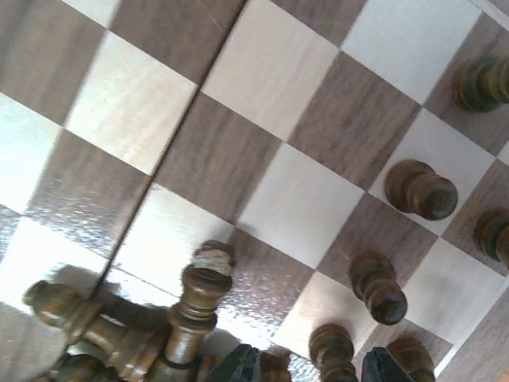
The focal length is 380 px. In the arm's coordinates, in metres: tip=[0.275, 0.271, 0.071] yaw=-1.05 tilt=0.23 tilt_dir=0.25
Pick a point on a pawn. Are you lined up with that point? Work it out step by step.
Pawn: pixel (331, 349)
Where the gripper would land: (309, 301)
Offset right in the image ≈ 0.006 m
Offset up in the image ≈ -0.013 m
Image right, in the arm's axes = (cos(yaw), sin(yaw)) = (cos(-1.05), sin(-1.05)) = (0.498, -0.867)
Image up, in the arm's axes = (-sin(yaw), cos(yaw)) = (0.867, 0.498)
Move = offset right × image right + offset up × image up = 0.006 × (0.498, -0.867) + (-0.013) × (0.867, 0.498) = (-0.008, -0.012) m
Goal = tip + move = (0.275, 0.271) + (-0.008, -0.012) = (0.267, 0.259) m
Length of the move = √((-0.008)² + (-0.012)²) = 0.014 m
Lined up (within 0.02 m)? 0.014 < 0.02, so yes
